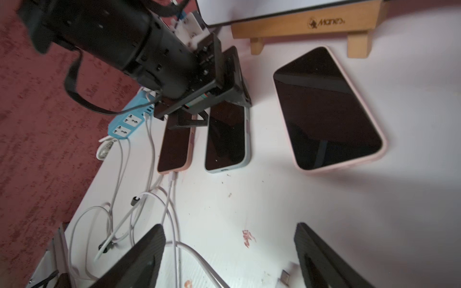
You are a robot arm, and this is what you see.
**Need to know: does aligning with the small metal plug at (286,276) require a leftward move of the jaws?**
No.

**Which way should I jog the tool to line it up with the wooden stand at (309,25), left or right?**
Right.

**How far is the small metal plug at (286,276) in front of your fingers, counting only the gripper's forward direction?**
Around 1.6 cm.

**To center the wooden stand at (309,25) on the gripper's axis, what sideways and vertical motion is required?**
Right by 8.5 cm, up by 11.5 cm.

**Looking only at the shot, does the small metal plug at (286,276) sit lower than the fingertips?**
Yes.

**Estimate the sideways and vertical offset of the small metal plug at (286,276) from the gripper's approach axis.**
Right by 5.1 cm, down by 7.3 cm.

